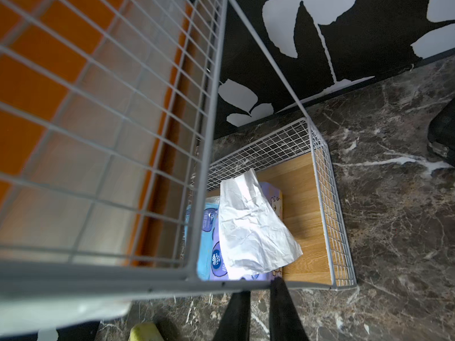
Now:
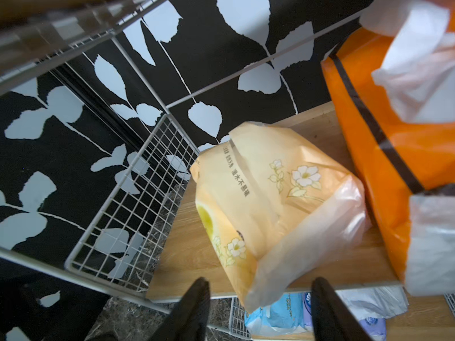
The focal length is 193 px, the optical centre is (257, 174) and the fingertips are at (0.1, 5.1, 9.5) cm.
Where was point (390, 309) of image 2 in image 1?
[272, 264]
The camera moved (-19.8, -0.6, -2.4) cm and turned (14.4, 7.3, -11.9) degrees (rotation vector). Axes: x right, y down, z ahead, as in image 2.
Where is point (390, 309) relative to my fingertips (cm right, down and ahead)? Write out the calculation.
In image 1: (272, 264)
Lens distortion: small
Without the rotation = (272, 264) rotated by (-14.4, -7.3, 11.9) degrees = (220, 332)
Shift in x = 220 - 390 = -170 px
Pixels from centre = 220 - 257 = -37 px
Depth = (focal length × move right - pixels from centre × move ahead) / shift = (193 × (-19.8) - (-37) × (-2.4)) / (-170) = (-3821.4 - 88.8) / (-170) = -3910.2 / (-170) = 23.0 cm
Right of the camera ≈ 15.9 cm
Down from the camera ≈ 15.1 cm
From the fingertips = (right, down, depth) - fingertips = (15.9, 15.1, 23.0) - (0.1, 5.1, 9.5) = (15.8, 10.0, 13.5) cm
Between the fingers? no
